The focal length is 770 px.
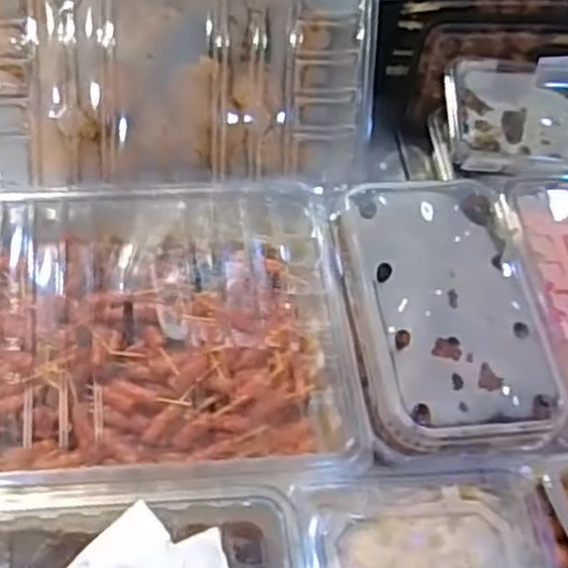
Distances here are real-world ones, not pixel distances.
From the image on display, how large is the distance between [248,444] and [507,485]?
0.211 meters

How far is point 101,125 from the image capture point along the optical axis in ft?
2.294

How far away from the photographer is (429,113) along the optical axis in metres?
0.852

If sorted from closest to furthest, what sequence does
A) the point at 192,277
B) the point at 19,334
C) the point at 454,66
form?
the point at 19,334 < the point at 192,277 < the point at 454,66

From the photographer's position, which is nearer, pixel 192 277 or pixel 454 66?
pixel 192 277

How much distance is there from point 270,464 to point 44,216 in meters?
0.295

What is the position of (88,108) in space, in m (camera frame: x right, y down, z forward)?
(-0.181, -0.163, 0.693)

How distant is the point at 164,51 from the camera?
27.38 inches

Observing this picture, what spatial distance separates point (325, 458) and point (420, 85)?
1.405 ft

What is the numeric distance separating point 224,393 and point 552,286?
0.321 m

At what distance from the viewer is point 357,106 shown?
751mm

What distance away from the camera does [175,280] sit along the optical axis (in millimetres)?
686

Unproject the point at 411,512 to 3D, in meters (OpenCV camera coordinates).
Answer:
(0.097, 0.178, 0.636)

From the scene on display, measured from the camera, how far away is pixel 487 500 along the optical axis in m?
0.662

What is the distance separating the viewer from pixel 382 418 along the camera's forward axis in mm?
648

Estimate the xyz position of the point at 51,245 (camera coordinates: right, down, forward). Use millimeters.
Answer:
(-209, -34, 674)

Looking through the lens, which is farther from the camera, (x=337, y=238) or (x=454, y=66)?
(x=454, y=66)

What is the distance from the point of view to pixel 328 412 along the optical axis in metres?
0.689

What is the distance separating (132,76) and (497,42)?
385mm

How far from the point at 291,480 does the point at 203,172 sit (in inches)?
11.58

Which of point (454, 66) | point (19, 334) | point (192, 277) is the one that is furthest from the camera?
point (454, 66)

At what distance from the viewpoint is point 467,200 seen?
0.764 metres
